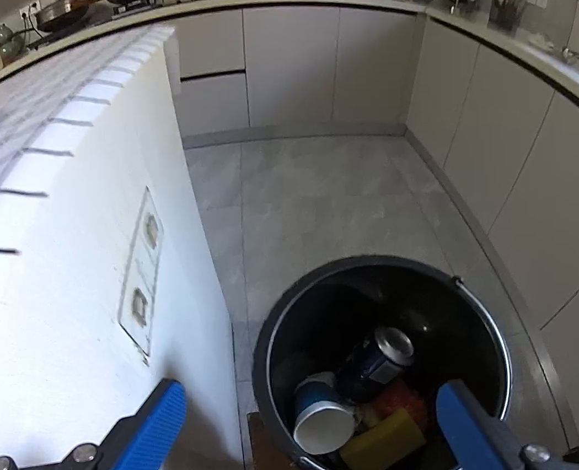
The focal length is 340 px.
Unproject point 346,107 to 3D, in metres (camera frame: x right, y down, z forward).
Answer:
(0.290, -0.693, 1.702)

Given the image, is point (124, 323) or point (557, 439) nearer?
point (124, 323)

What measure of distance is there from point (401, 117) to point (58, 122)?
73.05 inches

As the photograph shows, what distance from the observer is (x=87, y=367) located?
0.178m

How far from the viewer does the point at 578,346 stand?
687 millimetres

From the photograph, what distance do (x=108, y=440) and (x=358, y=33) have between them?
5.648ft

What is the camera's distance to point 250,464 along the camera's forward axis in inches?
29.15

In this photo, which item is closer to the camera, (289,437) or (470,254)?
(289,437)

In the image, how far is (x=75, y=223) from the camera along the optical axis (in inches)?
7.04

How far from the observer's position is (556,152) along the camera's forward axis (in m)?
0.755

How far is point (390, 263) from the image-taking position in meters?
0.339

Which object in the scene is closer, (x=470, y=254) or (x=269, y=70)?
(x=470, y=254)

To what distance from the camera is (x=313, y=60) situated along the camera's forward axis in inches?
58.70

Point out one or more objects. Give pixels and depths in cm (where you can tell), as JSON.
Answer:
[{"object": "white tiled counter", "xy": [15, 273]}, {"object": "yellow sponge", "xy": [381, 444], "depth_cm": 33.6}, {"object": "dark blue can", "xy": [376, 358], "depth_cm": 35.7}, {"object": "blue paper cup", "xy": [322, 414], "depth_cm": 33.2}, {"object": "black bucket", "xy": [494, 339], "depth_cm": 27.0}]

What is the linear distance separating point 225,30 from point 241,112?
46.1cm

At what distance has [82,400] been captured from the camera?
0.157 metres

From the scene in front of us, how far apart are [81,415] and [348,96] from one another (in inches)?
69.72

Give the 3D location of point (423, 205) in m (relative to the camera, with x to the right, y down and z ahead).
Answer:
(0.597, -0.148, 1.436)
